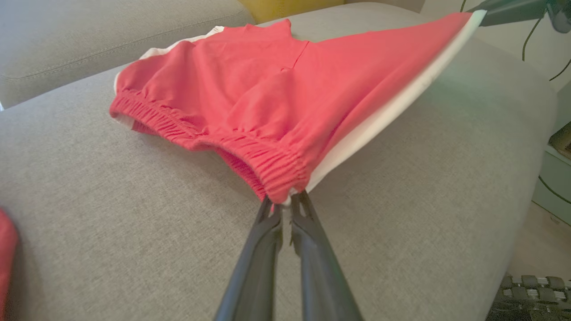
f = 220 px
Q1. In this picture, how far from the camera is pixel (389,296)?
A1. Somewhere near 0.149 m.

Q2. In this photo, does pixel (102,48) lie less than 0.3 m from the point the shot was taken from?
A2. no

